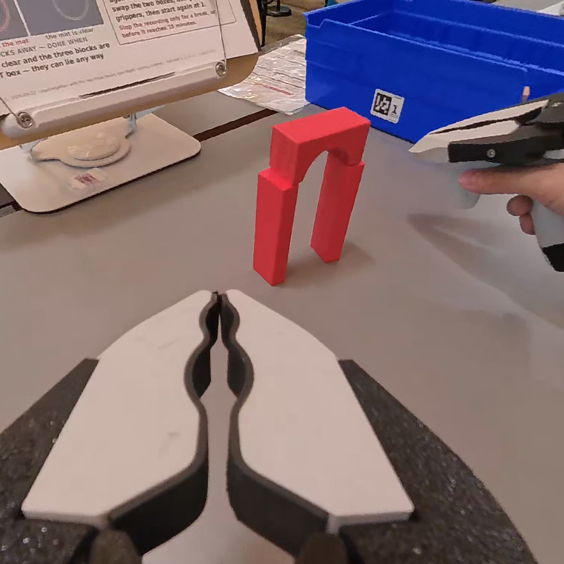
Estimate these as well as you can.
The grey table seen at (51, 316) has a depth from the camera of 30 centimetres.
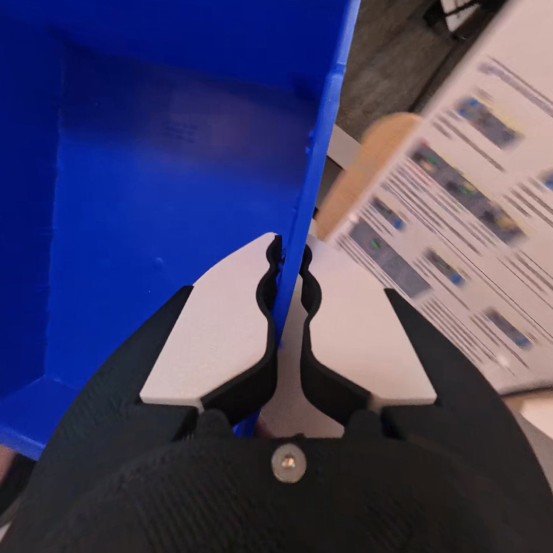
The blue bin seen at (164, 93) has a depth from the camera of 18 centimetres.
